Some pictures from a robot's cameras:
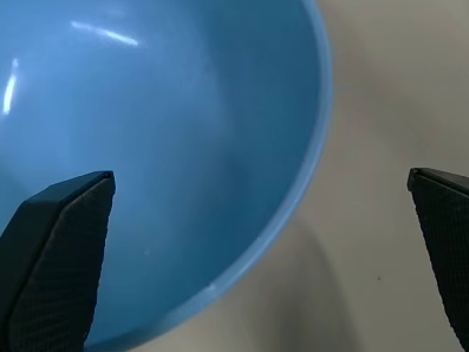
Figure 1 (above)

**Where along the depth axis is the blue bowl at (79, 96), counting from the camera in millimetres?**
approximately 170 mm

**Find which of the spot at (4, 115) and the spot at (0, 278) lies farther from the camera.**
the spot at (4, 115)

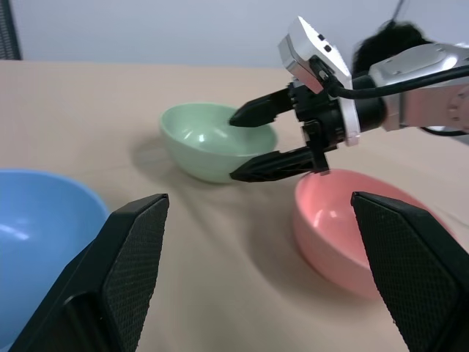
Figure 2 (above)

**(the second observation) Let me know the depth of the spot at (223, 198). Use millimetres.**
approximately 308 mm

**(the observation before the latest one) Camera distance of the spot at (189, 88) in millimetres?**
approximately 167 mm

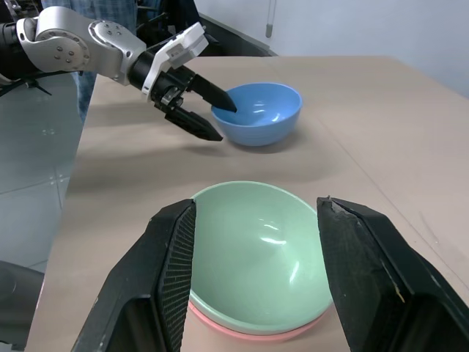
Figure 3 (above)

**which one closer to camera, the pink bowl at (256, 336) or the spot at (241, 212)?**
the pink bowl at (256, 336)

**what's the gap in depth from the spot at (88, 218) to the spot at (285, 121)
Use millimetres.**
approximately 61 mm

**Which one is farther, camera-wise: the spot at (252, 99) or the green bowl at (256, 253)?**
the spot at (252, 99)

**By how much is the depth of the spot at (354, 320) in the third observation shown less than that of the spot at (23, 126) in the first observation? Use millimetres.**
93 mm

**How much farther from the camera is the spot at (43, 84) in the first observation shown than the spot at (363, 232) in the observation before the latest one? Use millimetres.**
75 mm

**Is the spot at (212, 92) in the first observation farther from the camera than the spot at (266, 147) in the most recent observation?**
nope

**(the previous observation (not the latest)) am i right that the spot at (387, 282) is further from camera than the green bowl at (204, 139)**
nope

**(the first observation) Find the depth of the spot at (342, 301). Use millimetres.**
approximately 141 mm

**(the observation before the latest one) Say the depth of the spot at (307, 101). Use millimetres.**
approximately 247 mm

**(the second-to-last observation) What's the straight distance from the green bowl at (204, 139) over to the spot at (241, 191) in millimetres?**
approximately 96 mm

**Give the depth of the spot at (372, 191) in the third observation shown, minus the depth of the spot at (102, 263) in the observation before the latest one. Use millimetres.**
315 mm

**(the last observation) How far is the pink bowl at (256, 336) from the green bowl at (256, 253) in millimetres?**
approximately 96 mm

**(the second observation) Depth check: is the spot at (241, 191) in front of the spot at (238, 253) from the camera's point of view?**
nope

